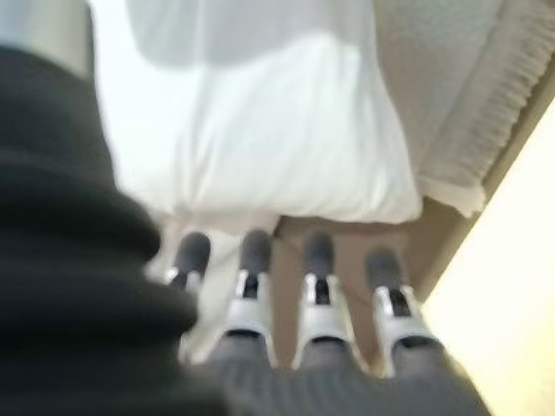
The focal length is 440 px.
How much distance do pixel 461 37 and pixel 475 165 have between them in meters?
0.111

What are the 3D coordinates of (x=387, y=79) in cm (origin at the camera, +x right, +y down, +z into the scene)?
(9.2, -11.0, 37.5)

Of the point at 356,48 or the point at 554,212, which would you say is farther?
the point at 554,212

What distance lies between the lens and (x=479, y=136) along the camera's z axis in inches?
15.64

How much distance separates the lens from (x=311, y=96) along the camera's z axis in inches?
12.64

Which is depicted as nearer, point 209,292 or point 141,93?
point 141,93

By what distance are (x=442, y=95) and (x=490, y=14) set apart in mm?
74

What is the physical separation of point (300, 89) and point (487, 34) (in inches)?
7.03

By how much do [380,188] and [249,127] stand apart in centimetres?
11.0

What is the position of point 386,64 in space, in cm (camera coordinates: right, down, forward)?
(9.1, -12.2, 37.3)

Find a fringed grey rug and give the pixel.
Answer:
[504, 21]

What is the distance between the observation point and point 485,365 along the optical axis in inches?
22.40

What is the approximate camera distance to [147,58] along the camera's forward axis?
1.118ft

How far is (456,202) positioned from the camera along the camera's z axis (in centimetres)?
40.7

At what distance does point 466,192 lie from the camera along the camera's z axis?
0.406 m

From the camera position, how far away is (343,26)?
0.316m

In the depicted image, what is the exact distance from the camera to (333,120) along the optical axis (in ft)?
1.065
